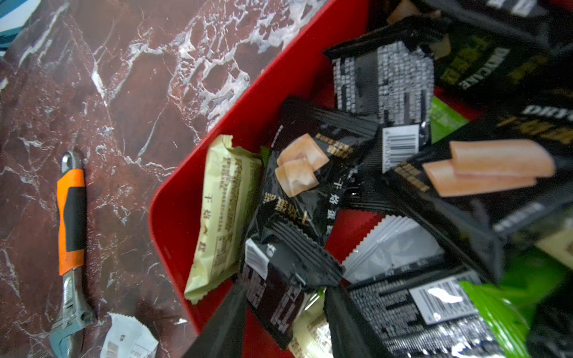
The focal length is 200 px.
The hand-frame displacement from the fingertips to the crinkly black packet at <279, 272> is 3 millimeters left, 9 millimeters up and 3 millimeters forward.
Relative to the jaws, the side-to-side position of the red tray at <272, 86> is 6 millimeters left.
